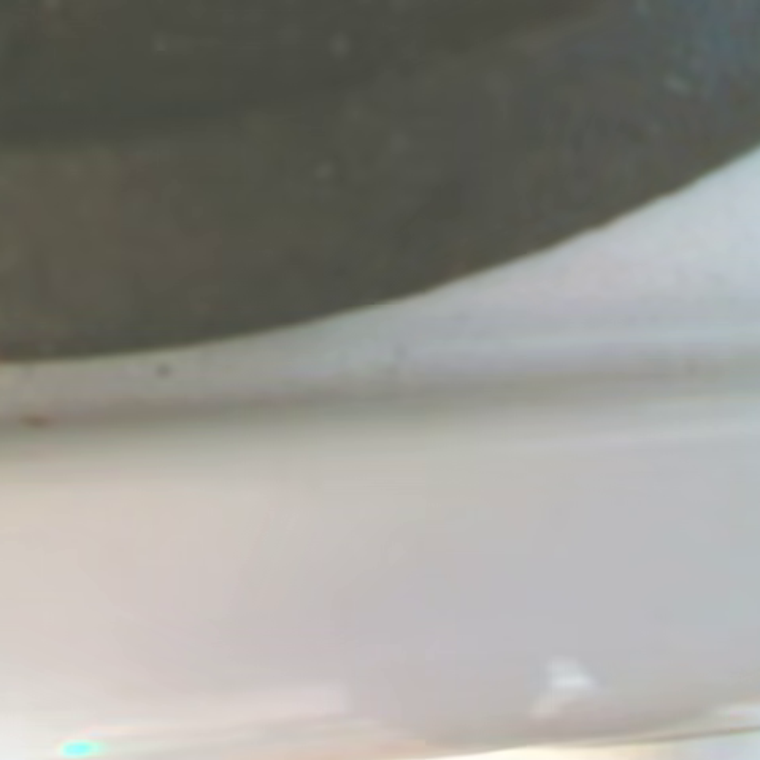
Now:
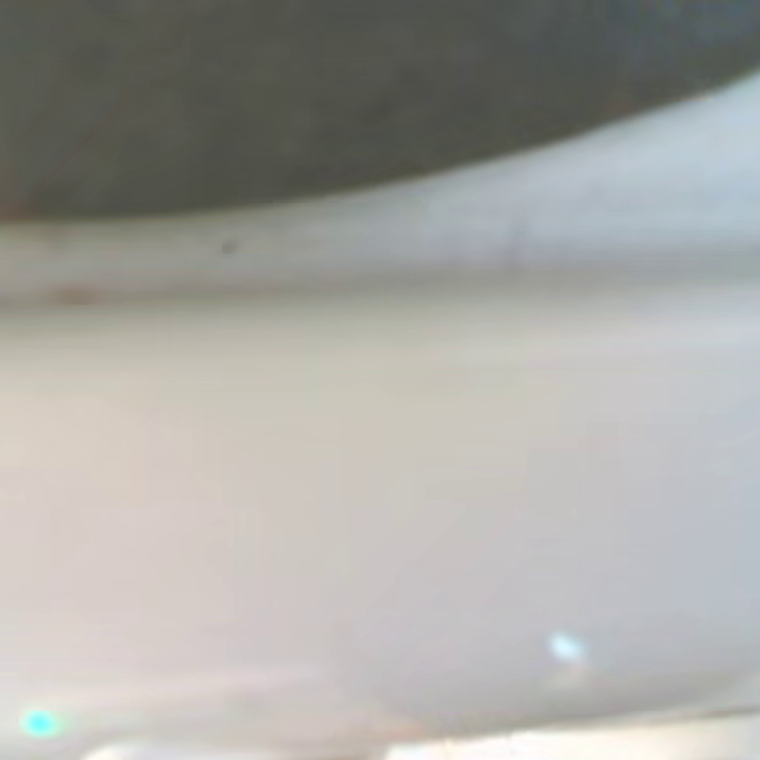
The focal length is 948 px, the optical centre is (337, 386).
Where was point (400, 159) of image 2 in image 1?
[268, 317]
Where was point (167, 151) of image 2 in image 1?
[82, 316]
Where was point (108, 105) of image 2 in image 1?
[34, 284]
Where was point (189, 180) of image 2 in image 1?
[101, 336]
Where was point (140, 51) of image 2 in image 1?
[57, 244]
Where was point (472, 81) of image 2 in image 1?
[322, 257]
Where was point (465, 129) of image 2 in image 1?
[320, 293]
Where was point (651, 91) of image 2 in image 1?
[471, 258]
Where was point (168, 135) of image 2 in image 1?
[82, 304]
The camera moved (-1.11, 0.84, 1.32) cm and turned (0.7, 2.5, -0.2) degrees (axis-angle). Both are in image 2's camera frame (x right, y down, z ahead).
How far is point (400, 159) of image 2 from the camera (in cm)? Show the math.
Same point in image 1: (268, 317)
Lens distortion: small
Corrected for the turn = (268, 317) rotated by (-0.7, -2.5, 0.2) degrees = (227, 328)
Disparity in x = 227 - 400 = -173 px
Pixels from centre = 227 - 337 = -110 px
Depth = (focal length × move right - pixels from centre × move ahead) / disparity = (948 × (-1.11) - (-110) × 1.32) / (-173) = (-1052.28 - (-145.2)) / (-173) = -907.08 / (-173) = 5.2 cm
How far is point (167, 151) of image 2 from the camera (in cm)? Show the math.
Same point in image 1: (82, 316)
Lens distortion: small
Corrected for the turn = (82, 316) rotated by (-0.7, -2.5, 0.2) degrees = (38, 326)
Disparity in y = 326 - 151 = 175 px
Pixels from centre = 326 - 386 = -60 px
Depth = (focal length × move down - pixels from centre × move ahead) / disparity = (948 × 0.84 - (-60) × 1.32) / 175 = (796.32 - (-79.2)) / 175 = 875.52 / 175 = 5.0 cm
